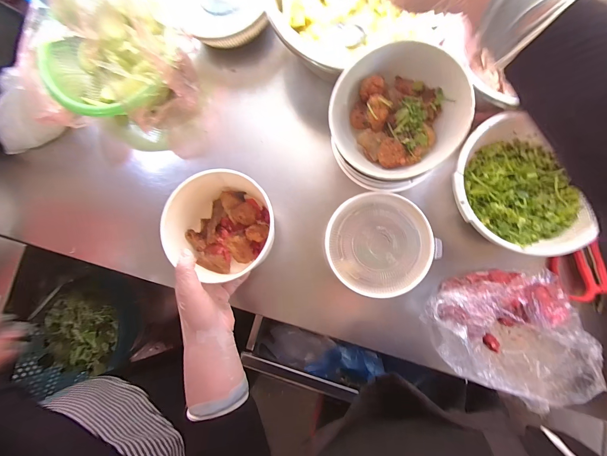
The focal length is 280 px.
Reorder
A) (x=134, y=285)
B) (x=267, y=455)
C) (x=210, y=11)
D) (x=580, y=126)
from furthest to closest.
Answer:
(x=134, y=285)
(x=210, y=11)
(x=267, y=455)
(x=580, y=126)

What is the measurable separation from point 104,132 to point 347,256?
0.490 m

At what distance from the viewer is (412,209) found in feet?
1.225

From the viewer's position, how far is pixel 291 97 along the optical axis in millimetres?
491

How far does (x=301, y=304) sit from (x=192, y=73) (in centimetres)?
45.0

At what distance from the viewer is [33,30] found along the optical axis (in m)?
0.412

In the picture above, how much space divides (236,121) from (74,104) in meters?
0.240

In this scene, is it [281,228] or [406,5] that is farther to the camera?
[281,228]

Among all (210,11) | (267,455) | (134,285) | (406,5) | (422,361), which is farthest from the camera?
(134,285)

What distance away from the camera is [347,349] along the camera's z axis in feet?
1.649

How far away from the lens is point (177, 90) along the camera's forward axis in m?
0.441

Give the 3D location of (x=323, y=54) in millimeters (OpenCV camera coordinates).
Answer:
(32, -278, 460)

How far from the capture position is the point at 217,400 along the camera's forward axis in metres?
0.320

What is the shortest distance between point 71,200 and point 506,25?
0.759 metres

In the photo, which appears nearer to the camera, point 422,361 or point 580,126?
point 580,126

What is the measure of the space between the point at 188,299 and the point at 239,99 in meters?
0.357

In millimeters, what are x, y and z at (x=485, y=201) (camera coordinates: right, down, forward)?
(267, -38, 417)

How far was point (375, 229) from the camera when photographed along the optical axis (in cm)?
37.4

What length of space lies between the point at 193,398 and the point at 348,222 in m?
0.280

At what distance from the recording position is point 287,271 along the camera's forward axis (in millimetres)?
504

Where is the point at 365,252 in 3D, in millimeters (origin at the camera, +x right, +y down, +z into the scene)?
(82, 33, 372)

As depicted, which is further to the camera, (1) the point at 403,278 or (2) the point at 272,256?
(2) the point at 272,256

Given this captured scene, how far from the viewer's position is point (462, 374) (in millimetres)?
395
